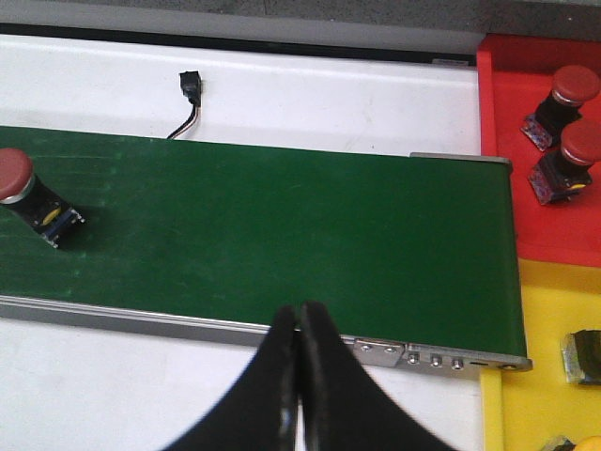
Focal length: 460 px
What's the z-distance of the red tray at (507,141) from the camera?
Estimated at 17.8 in.
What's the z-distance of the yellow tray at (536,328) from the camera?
Estimated at 14.5 in.
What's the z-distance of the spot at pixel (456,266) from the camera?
Estimated at 12.9 in.
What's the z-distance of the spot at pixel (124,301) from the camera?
Estimated at 12.9 in.
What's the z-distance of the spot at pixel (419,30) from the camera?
Estimated at 18.6 in.
